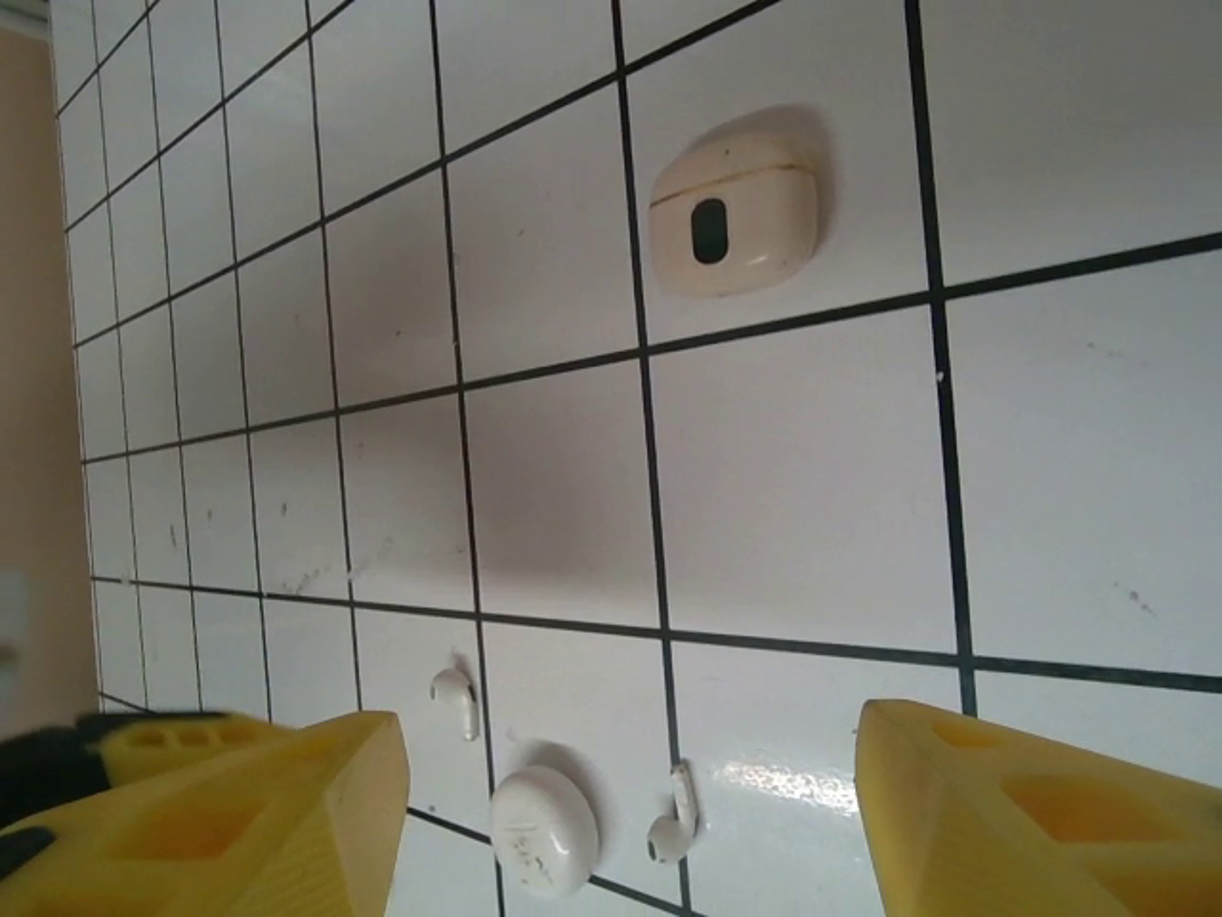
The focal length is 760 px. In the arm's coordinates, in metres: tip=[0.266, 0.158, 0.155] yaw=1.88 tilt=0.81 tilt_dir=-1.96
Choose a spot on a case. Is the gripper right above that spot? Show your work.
Case: pixel (737, 201)
Spot straight below the gripper: (959, 593)
Error right in the image ≈ -0.048 m
Error up in the image ≈ 0.112 m
Image right, in the arm's axes = (cos(yaw), sin(yaw)) = (cos(1.88), sin(1.88)) = (-0.304, 0.953)
Image up, in the arm's axes = (-sin(yaw), cos(yaw)) = (-0.953, -0.304)
Move = error right × image right + error up × image up = -0.048 × (-0.304, 0.953) + 0.112 × (-0.953, -0.304) = (-0.092, -0.080) m
Target = tip + move = (0.266, 0.158) + (-0.092, -0.080) = (0.174, 0.078) m
Distance to move = √((-0.092)² + (-0.080)²) = 0.122 m
Lined up (within 0.02 m)? 0.122 ≥ 0.02, so no
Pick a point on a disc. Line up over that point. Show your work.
Disc: pixel (545, 826)
Spot straight below the gripper: (959, 593)
Error right in the image ≈ -0.146 m
Error up in the image ≈ -0.096 m
Image right, in the arm's axes = (cos(yaw), sin(yaw)) = (cos(1.88), sin(1.88)) = (-0.304, 0.953)
Image up, in the arm's axes = (-sin(yaw), cos(yaw)) = (-0.953, -0.304)
Move = error right × image right + error up × image up = -0.146 × (-0.304, 0.953) + (-0.096) × (-0.953, -0.304) = (0.136, -0.110) m
Target = tip + move = (0.266, 0.158) + (0.136, -0.110) = (0.402, 0.048) m
Distance to move = √(0.136² + (-0.110)²) = 0.175 m
Lined up before moving (within 0.02 m)? 0.175 ≥ 0.02, so no
